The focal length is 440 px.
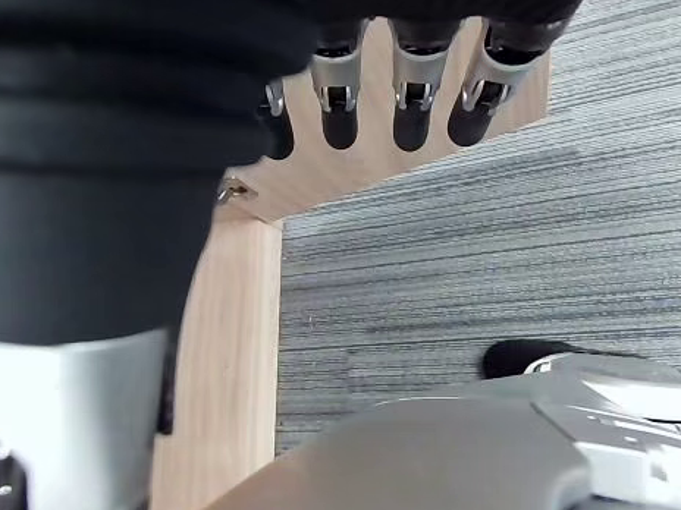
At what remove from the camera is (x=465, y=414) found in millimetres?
125

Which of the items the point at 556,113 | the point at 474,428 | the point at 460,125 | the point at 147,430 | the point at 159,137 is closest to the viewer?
the point at 159,137

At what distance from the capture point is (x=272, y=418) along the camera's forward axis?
0.66 meters

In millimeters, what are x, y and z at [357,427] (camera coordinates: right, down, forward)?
(4, 45, 118)

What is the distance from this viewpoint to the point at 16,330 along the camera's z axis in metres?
0.07

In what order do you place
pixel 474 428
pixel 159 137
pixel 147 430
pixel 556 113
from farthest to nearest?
pixel 556 113
pixel 474 428
pixel 147 430
pixel 159 137

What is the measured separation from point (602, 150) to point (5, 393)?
0.69 m

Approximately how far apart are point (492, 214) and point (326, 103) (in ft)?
1.66

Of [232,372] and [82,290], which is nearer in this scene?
[82,290]

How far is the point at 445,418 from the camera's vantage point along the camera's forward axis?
12.1 cm

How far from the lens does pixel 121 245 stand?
0.07 m

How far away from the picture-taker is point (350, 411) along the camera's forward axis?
0.64 metres

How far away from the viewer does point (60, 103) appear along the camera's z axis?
0.181ft

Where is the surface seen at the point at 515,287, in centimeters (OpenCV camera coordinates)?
(23.7, 4.4, 59.4)

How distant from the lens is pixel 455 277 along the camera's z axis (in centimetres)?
62.7

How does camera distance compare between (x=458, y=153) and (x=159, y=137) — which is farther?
(x=458, y=153)

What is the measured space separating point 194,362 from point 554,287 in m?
0.53

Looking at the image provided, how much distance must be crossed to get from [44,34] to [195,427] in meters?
0.69

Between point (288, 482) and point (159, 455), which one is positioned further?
point (159, 455)

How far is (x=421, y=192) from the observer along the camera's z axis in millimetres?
679

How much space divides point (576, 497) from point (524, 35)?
0.12 metres

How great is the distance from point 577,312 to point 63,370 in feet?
1.97

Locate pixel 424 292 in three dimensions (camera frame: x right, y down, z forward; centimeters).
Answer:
(12.2, 5.4, 63.9)
